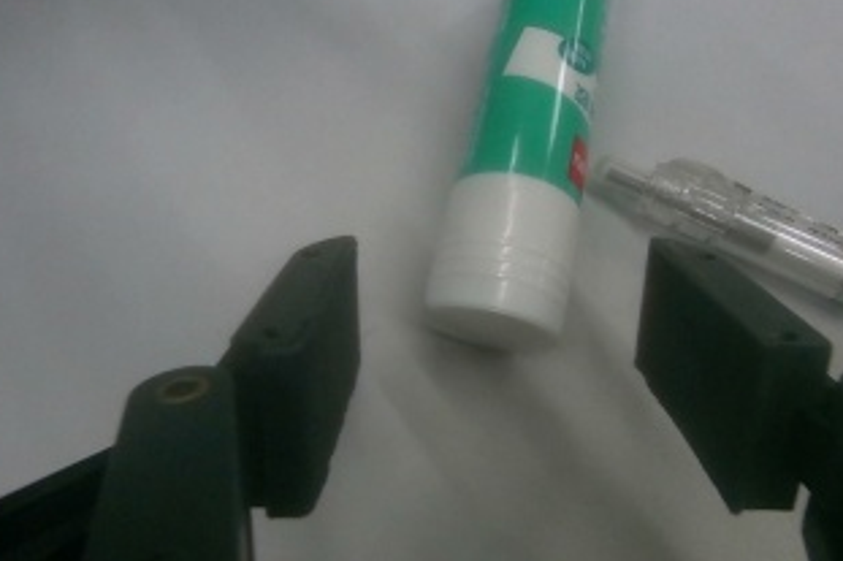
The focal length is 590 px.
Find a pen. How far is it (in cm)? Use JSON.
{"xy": [684, 193], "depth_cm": 12.7}
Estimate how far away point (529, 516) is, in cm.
10.8
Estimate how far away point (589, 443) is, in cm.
11.3
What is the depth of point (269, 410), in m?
0.07
